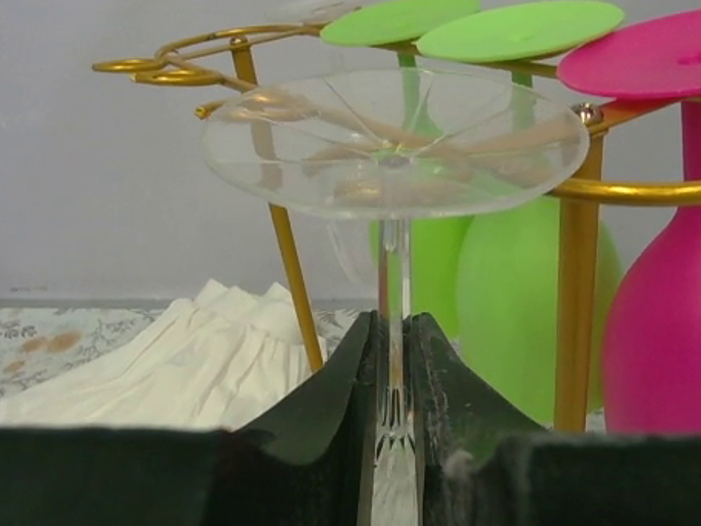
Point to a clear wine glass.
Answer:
(395, 140)

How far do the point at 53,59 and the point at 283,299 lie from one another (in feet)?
1.124

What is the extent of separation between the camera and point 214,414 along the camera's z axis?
51.1cm

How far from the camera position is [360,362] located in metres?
0.112

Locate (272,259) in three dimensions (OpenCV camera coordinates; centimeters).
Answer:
(-8.9, -0.5, 71.3)

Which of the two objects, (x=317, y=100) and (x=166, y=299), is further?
(x=166, y=299)

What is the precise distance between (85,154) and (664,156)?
60.8 centimetres

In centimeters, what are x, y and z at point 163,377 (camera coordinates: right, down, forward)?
(-16.2, 10.0, 54.0)

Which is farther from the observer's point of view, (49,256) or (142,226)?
(49,256)

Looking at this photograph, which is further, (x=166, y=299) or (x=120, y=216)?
(x=166, y=299)

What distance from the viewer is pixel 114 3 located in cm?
58.1

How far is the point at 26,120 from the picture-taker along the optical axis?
69.2 centimetres

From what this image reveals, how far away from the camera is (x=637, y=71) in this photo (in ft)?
0.533

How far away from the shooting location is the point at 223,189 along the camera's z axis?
2.209 feet

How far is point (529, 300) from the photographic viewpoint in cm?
23.6

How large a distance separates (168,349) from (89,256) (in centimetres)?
26.9

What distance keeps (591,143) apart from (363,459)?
3.69 inches

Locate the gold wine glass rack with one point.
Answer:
(575, 276)

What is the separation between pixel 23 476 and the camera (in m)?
0.035
